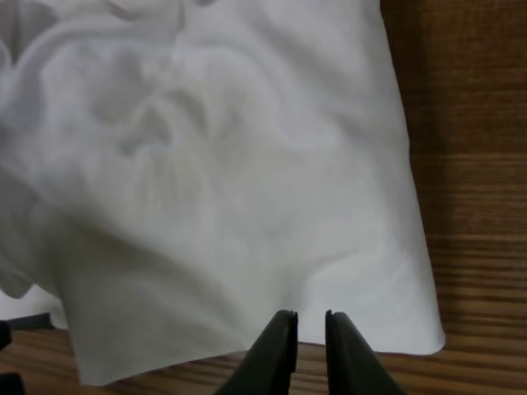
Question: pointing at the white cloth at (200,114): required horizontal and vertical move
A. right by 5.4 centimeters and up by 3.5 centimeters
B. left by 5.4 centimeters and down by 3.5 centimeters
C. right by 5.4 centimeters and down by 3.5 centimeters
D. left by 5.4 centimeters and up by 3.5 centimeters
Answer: D

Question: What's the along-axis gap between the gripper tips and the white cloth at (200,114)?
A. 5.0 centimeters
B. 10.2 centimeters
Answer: B

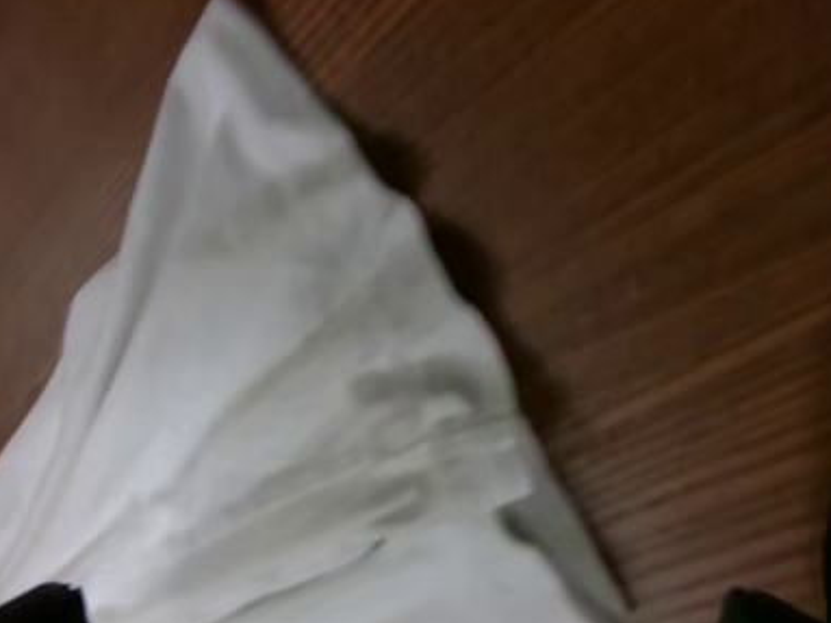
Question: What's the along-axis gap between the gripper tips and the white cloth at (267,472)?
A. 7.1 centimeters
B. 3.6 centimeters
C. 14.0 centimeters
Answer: C

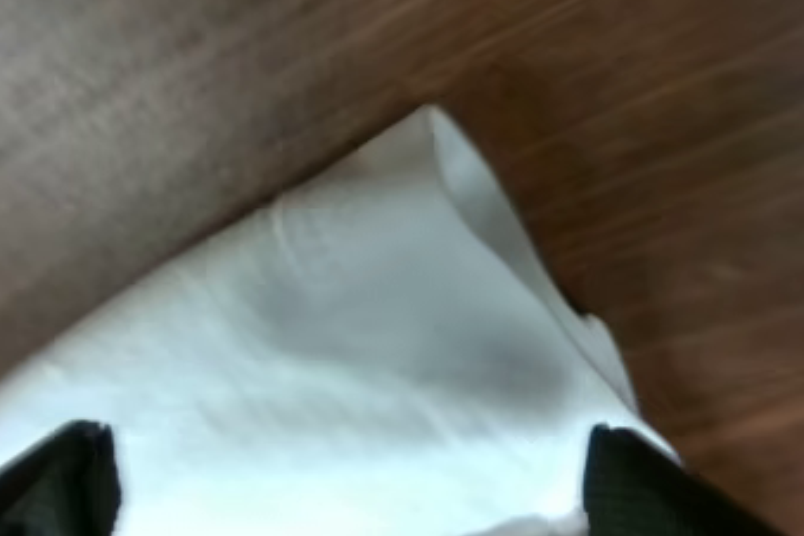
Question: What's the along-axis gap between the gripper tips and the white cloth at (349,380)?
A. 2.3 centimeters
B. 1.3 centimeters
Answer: A

